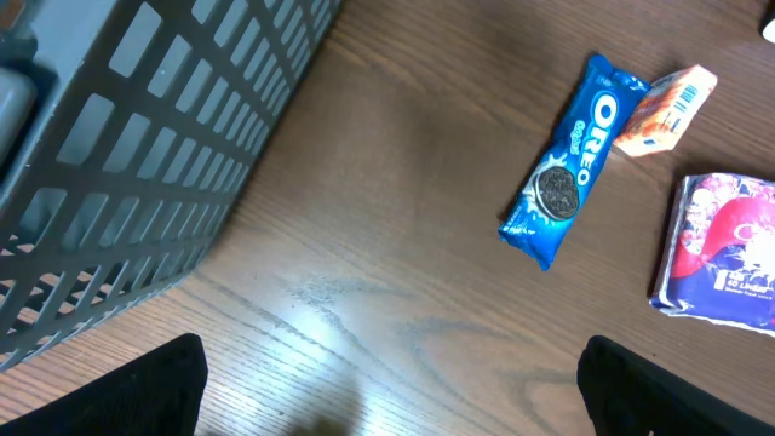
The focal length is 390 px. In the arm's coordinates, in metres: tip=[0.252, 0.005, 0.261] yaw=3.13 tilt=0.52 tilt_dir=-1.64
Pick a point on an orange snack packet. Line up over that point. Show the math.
Orange snack packet: pixel (679, 92)
Where the gripper would land: (378, 274)
Offset right in the picture ~ 0.247 m
Offset up in the picture ~ 0.155 m
Picture right, in the arm's axes = (cos(yaw), sin(yaw)) = (cos(3.13), sin(3.13)) = (-1.000, 0.012)
Picture up, in the arm's axes = (-sin(yaw), cos(yaw)) = (-0.012, -1.000)
Move = offset right * picture right + offset up * picture up = 0.247 * (-1.000, 0.012) + 0.155 * (-0.012, -1.000) = (-0.249, -0.152) m
Target = tip + move = (0.252, 0.005) + (-0.249, -0.152) = (0.003, -0.147) m
Distance to move = sqrt((-0.249)**2 + (-0.152)**2) = 0.292 m
Already lined up (within 0.02 m)? 0.292 >= 0.02, so no
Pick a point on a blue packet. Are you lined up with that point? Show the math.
Blue packet: pixel (612, 91)
Where the gripper would land: (378, 274)
Offset right in the picture ~ 0.210 m
Offset up in the picture ~ 0.167 m
Picture right, in the arm's axes = (cos(yaw), sin(yaw)) = (cos(3.13), sin(3.13)) = (-1.000, 0.012)
Picture up, in the arm's axes = (-sin(yaw), cos(yaw)) = (-0.012, -1.000)
Move = offset right * picture right + offset up * picture up = 0.210 * (-1.000, 0.012) + 0.167 * (-0.012, -1.000) = (-0.212, -0.164) m
Target = tip + move = (0.252, 0.005) + (-0.212, -0.164) = (0.040, -0.159) m
Distance to move = sqrt((-0.212)**2 + (-0.164)**2) = 0.268 m
Lined up (within 0.02 m)? 0.268 >= 0.02, so no
